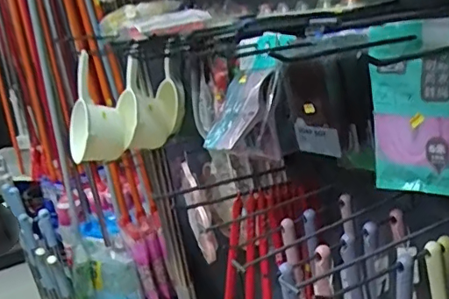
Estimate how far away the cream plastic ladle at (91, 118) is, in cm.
133.0
